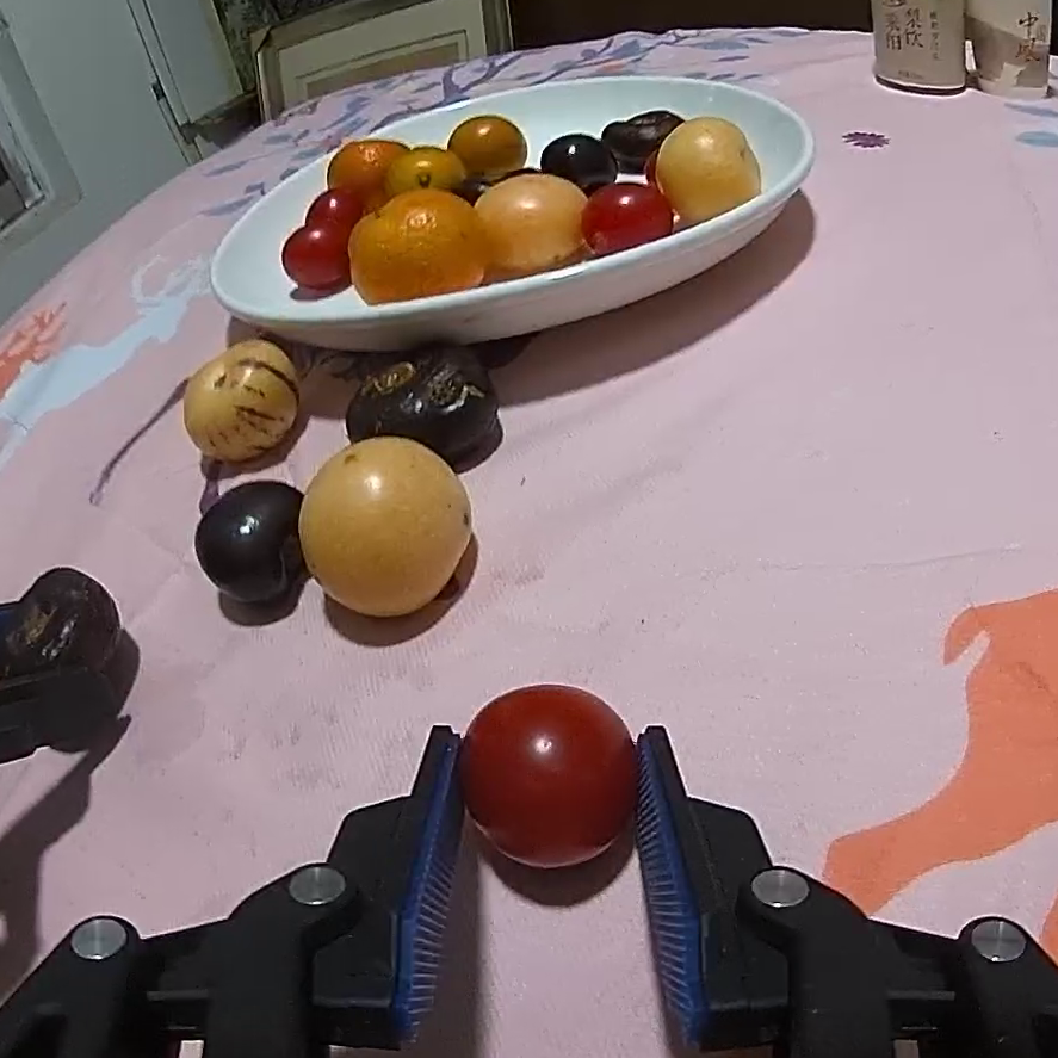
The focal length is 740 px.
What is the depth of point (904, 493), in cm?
16.2
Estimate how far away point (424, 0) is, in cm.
112.8
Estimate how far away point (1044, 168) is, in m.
0.268
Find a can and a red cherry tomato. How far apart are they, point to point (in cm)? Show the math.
Can: pixel (914, 0), depth ≈ 31.9 cm
Red cherry tomato: pixel (549, 765), depth ≈ 10.8 cm
Difference across the image ≈ 45.0 cm
Depth difference = 31.9 − 10.8 = 21.1 cm
Straight-line distance = √(difference across the image² + depth difference²) = √(45.0² + 21.1²) = 49.7 cm
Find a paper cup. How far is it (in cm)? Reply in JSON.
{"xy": [1007, 17], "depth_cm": 30.5}
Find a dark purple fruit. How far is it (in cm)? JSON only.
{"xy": [576, 156], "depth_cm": 27.5}
